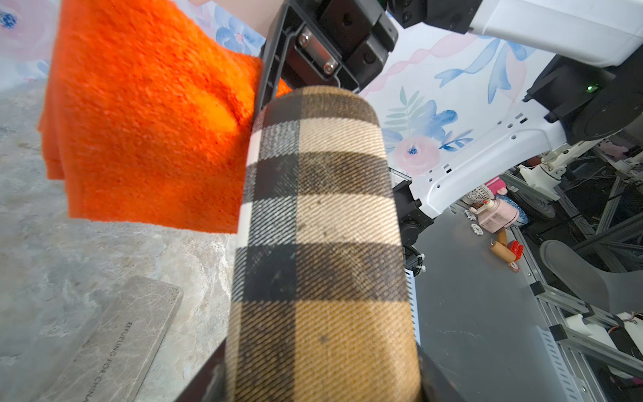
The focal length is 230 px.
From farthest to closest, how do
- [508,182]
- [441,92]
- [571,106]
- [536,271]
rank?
[508,182], [536,271], [441,92], [571,106]

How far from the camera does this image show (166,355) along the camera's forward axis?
275 mm

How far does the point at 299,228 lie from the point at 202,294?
0.32 m

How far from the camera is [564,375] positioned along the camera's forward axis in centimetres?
48.8

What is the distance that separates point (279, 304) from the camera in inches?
2.67

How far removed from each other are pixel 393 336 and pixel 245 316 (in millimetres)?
44

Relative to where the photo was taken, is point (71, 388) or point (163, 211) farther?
point (71, 388)

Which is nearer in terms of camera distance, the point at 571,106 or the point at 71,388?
the point at 71,388

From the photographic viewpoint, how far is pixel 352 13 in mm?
127

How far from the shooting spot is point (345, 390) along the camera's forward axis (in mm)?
61

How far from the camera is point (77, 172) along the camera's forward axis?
9.5cm

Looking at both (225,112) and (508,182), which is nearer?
(225,112)

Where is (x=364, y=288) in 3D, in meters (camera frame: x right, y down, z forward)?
(0.013, 0.025, 0.070)

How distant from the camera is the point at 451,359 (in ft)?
1.35

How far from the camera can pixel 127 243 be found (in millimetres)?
335

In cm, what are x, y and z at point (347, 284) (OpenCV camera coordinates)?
(0.8, 2.4, 7.0)

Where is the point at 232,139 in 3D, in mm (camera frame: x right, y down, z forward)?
(-44, -28, 113)

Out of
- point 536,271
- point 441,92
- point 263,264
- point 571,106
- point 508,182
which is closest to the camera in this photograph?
point 263,264

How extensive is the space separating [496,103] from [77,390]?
33.77 inches

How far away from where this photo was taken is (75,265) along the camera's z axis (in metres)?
0.30

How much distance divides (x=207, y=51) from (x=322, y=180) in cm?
7.7

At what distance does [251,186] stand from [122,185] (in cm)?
6.3

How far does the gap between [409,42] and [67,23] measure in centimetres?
59.9
